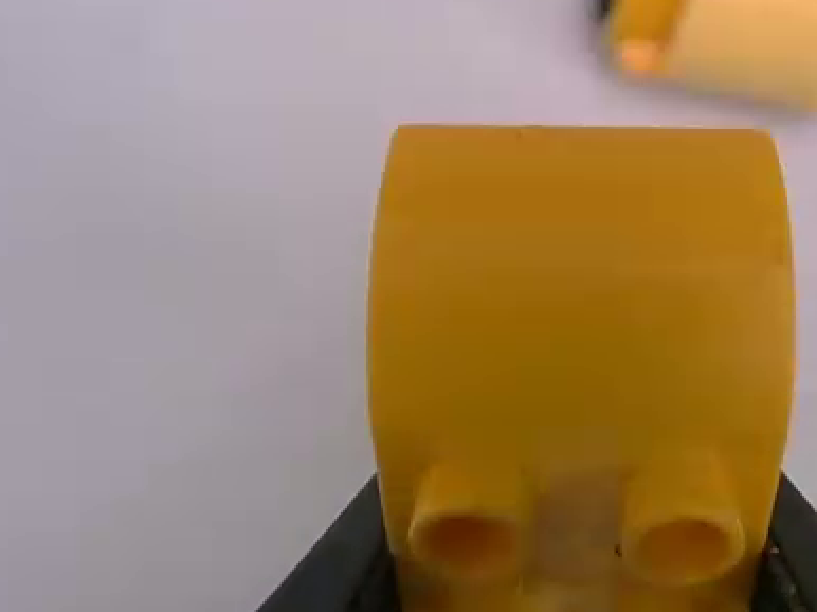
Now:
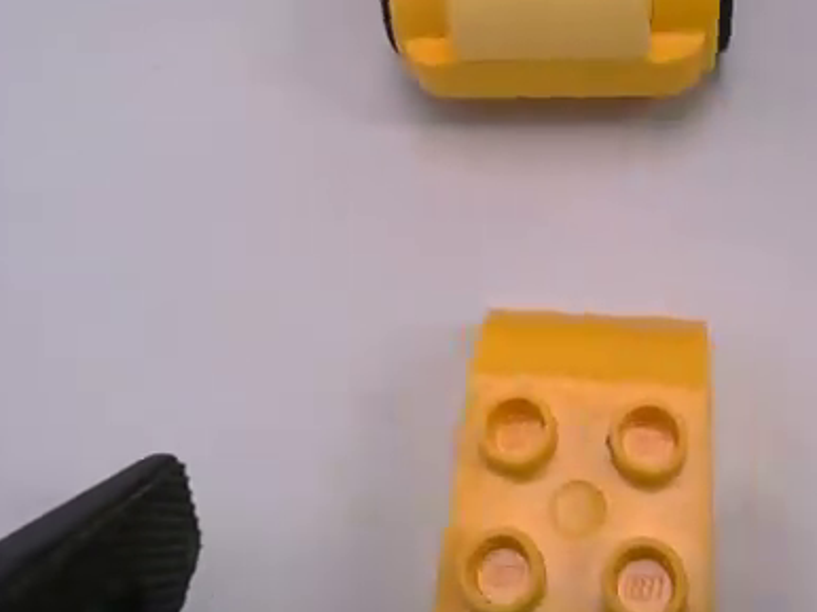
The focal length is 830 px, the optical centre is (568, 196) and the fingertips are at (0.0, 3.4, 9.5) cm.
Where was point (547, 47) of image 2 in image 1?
[740, 86]
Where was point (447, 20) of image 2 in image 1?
[667, 47]
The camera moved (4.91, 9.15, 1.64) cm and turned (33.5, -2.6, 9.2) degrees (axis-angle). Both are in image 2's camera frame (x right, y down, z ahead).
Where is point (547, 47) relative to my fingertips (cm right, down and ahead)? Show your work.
Match in image 1: (740, 86)
Lens distortion: small
Without the rotation = (740, 86) rotated by (-33.5, 2.6, -9.2) degrees = (819, 565)
Disparity in y = 565 − 47 = 518 px
Pixels from centre = 565 − 196 = 369 px
Depth = (focal length × move down − pixels from centre × move ahead) / disparity = (830 × 9.15 − 369 × 1.64) / 518 = (7594.5 − 605.16) / 518 = 6989.34 / 518 = 13.5 cm
Right of the camera = (x − centre x) × depth / focal length = (547 − 568) × 13.5 / 830 = -0.3 cm
Down from the camera = (y − centre y) × depth / focal length = (47 − 196) × 13.5 / 830 = -2.4 cm
Offset = (right, down, depth) − fingertips = (-0.3, -2.4, 13.5) − (0.0, 3.4, 9.5) = (-0.3, -5.8, 4.0) cm
If I closed now, would that point be between the fingertips? no
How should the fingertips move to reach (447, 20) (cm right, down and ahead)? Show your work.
Match in image 1: (667, 47)
Lens distortion: small
Without the rotation = (667, 47) rotated by (-33.5, 2.6, -9.2) degrees = (729, 533)
Disparity in y = 533 − 20 = 513 px
Pixels from centre = 533 − 196 = 337 px
Depth = (focal length × move down − pixels from centre × move ahead) / disparity = (830 × 9.15 − 337 × 1.64) / 513 = (7594.5 − 552.68) / 513 = 7041.82 / 513 = 13.7 cm
Right of the camera = (x − centre x) × depth / focal length = (447 − 568) × 13.7 / 830 = -2.0 cm
Down from the camera = (y − centre y) × depth / focal length = (20 − 196) × 13.7 / 830 = -2.9 cm
Offset = (right, down, depth) − fingertips = (-2.0, -2.9, 13.7) − (0.0, 3.4, 9.5) = (-2.0, -6.3, 4.2) cm
If I closed now, would that point be between the fingertips? no
